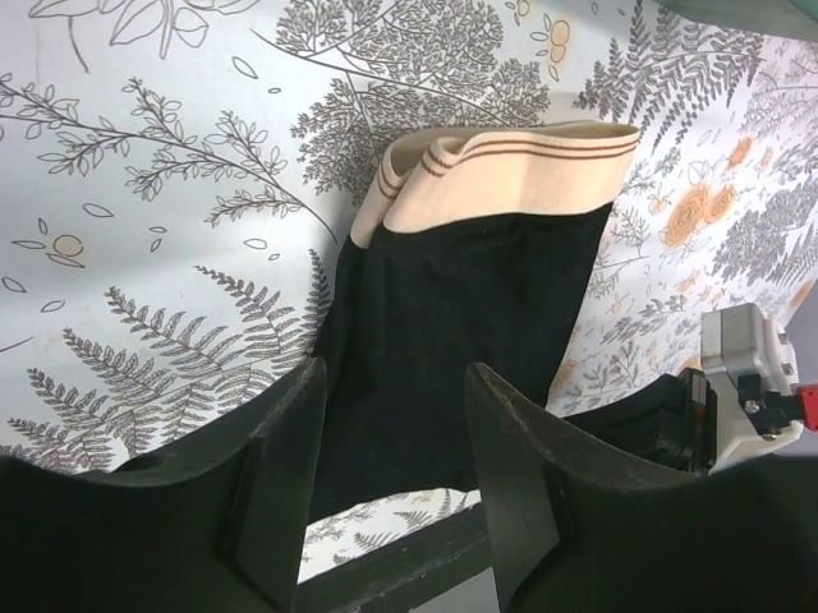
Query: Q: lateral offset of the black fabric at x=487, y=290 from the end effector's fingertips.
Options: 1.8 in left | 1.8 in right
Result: 1.8 in right
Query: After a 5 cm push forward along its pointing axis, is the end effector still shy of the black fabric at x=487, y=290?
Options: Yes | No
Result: Yes
